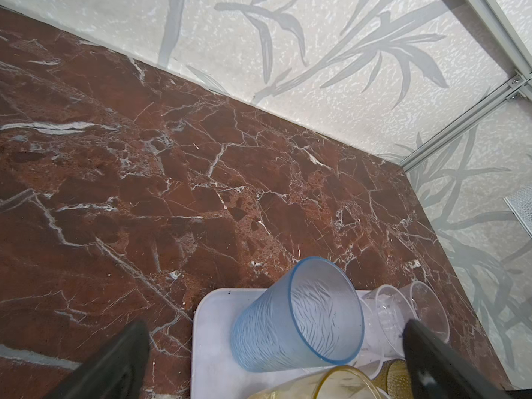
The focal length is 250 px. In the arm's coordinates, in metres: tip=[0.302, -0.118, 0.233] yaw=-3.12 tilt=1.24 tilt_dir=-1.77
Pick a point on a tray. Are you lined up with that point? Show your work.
Tray: at (220, 383)
Where the gripper would land if lowered vertically: (148, 390)
Gap right in the picture: about 0.070 m
Gap up in the picture: about 0.006 m
Picture right, in the arm's axes = (cos(yaw), sin(yaw)) = (cos(-3.12), sin(-3.12)) = (-1.000, -0.022)
Picture up, in the arm's axes = (-sin(yaw), cos(yaw)) = (0.022, -1.000)
Move = gap right * picture right + gap up * picture up = 0.070 * (-1.000, -0.022) + 0.006 * (0.022, -1.000) = (-0.070, -0.008) m
Target = tip + move = (0.302, -0.118) + (-0.070, -0.008) = (0.232, -0.126) m
Distance to move = sqrt((-0.070)^2 + (-0.008)^2) = 0.070 m
Lined up (within 0.02 m)? 0.070 >= 0.02, so no
